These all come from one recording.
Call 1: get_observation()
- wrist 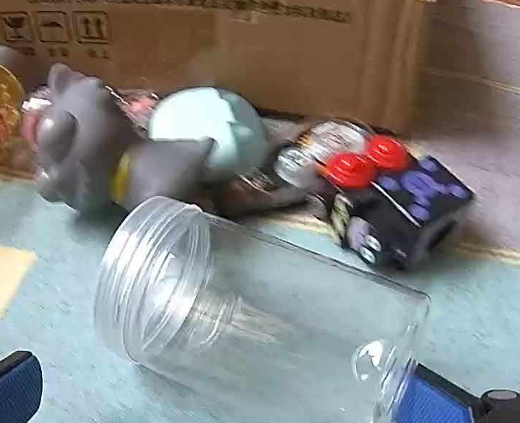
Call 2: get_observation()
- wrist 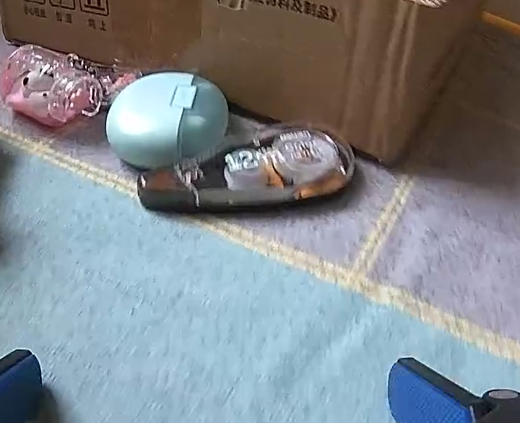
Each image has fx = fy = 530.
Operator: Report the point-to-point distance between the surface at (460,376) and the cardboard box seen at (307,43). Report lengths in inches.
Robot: 5.4
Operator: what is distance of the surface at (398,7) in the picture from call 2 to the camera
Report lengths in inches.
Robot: 7.2
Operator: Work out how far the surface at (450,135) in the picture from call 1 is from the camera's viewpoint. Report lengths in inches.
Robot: 11.0
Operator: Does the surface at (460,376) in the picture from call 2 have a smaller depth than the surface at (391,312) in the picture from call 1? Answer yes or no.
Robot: no
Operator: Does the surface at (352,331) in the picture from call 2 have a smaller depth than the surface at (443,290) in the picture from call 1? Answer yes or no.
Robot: yes
